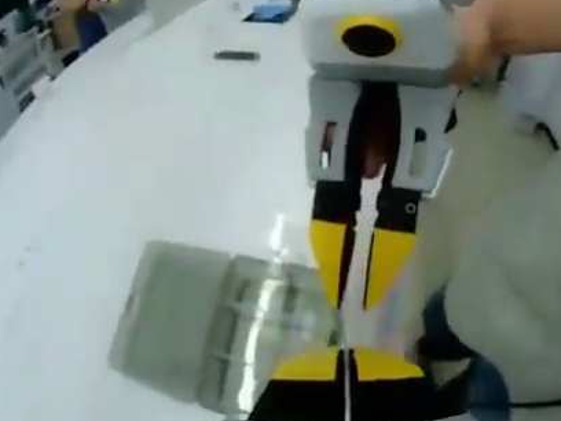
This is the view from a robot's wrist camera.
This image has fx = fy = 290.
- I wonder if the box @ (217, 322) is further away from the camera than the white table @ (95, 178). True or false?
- false
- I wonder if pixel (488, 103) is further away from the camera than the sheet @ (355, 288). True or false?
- true
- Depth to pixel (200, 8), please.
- 100.1 cm
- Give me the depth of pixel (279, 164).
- 43.9 cm
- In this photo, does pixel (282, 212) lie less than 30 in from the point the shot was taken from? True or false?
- true
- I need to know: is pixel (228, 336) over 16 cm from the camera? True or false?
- true
